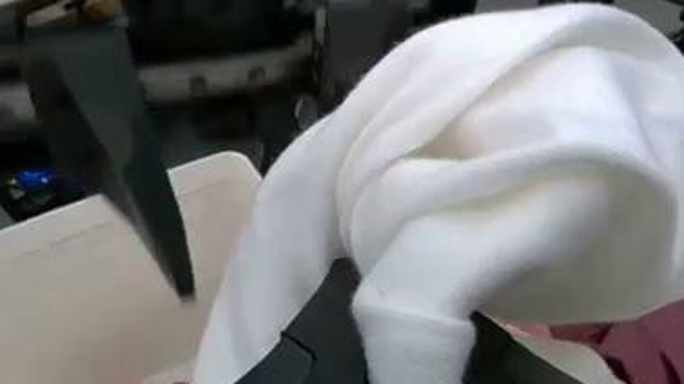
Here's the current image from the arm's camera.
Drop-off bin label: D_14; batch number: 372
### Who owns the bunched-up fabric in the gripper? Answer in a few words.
Can't tell from the photo.

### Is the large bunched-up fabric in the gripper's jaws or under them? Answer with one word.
In

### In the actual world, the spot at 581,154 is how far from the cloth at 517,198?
Roughly 11 mm in a straight line.

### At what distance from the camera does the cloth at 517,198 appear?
It's 86 mm away.

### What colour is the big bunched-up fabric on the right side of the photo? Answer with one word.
White

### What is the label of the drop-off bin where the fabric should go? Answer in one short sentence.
The drop-off bin label is D_14.

